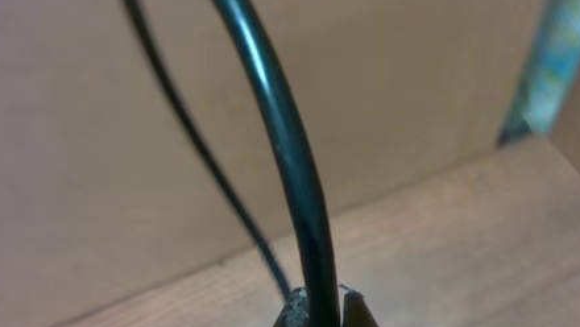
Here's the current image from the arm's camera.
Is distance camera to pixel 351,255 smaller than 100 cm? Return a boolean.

true

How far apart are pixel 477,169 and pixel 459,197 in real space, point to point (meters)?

approx 0.048 m

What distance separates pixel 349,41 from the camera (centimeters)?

That's 33.6 cm.

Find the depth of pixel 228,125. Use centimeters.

Estimated at 36.6 cm.

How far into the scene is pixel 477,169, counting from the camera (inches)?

I'd estimate 20.4 in.

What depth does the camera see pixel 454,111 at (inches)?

I'd estimate 17.4 in.

